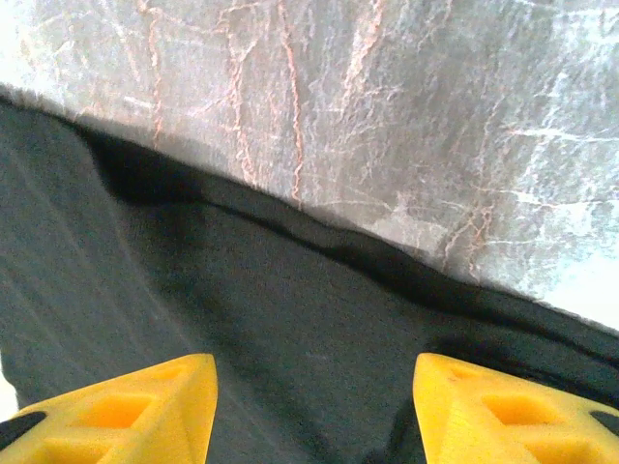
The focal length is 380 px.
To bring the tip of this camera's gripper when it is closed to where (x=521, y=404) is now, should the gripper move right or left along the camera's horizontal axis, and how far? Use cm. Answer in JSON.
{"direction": "right", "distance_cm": 3.9}

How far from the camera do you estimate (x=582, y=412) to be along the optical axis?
0.206ft

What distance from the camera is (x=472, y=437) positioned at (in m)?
0.06

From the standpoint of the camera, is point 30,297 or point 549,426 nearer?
point 549,426

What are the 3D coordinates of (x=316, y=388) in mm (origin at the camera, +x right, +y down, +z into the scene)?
(1, 60, 143)

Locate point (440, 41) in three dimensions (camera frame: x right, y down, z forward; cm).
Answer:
(2.6, -3.8, 7.6)

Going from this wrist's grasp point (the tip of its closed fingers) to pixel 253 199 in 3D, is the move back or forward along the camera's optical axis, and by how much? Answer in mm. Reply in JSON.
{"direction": "forward", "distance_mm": 17}

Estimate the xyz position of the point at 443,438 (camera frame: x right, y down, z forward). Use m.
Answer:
(0.026, 0.041, 0.074)

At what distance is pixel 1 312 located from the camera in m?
0.21

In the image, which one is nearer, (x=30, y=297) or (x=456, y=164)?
(x=456, y=164)

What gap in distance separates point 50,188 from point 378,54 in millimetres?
131

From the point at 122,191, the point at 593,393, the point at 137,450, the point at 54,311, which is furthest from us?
the point at 54,311

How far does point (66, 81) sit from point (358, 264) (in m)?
0.10

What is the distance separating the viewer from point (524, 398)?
0.07 metres

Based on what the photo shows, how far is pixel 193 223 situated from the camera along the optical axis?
4.87 inches

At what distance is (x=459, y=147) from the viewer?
0.09 m

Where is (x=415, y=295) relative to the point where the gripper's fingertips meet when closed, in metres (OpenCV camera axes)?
(0.029, -0.016, 0.015)

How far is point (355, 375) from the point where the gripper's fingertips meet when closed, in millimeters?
44

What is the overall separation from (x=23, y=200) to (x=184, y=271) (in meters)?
0.08

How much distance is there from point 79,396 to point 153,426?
1.9 cm

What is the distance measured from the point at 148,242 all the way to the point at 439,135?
9.6 centimetres

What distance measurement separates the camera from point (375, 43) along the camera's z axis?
3.17 inches

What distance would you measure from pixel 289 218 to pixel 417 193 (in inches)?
1.45

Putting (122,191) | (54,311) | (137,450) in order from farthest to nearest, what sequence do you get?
1. (54,311)
2. (122,191)
3. (137,450)

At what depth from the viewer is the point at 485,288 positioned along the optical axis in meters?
0.10

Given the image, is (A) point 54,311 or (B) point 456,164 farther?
(A) point 54,311

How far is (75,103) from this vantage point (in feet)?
0.39
